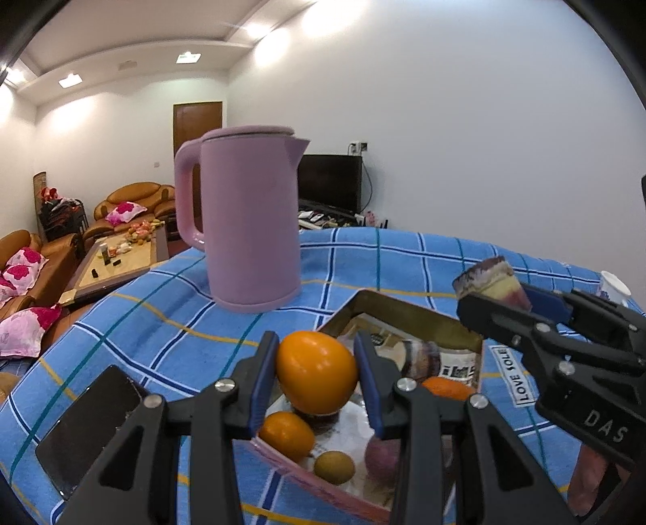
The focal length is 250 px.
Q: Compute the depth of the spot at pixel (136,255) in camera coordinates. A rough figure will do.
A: Looks like 129 cm.
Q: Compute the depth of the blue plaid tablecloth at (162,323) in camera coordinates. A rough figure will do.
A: Looks like 26 cm.
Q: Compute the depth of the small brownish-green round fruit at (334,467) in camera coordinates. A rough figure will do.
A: Looks like 12 cm.
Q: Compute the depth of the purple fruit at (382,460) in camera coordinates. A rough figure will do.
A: Looks like 11 cm.
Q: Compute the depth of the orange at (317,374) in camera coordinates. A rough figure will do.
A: Looks like 9 cm.
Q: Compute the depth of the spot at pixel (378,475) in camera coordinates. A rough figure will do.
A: Looks like 11 cm.
